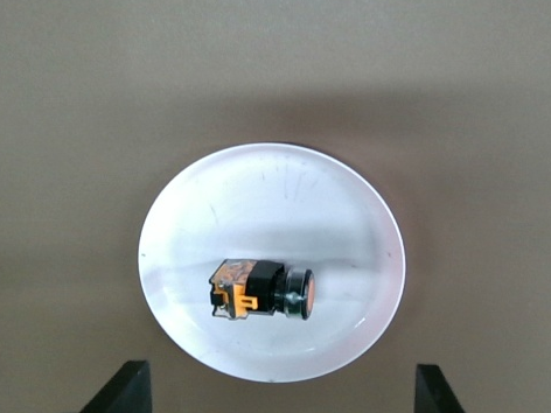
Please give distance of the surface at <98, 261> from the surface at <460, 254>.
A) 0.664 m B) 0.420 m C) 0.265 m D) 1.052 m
C
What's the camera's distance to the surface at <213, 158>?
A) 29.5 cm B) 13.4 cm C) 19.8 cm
A
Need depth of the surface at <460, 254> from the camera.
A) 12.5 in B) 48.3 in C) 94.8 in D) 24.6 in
A
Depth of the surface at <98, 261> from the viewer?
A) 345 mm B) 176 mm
A
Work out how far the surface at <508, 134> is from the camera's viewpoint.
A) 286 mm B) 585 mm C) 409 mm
A
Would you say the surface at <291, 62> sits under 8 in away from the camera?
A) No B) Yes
A
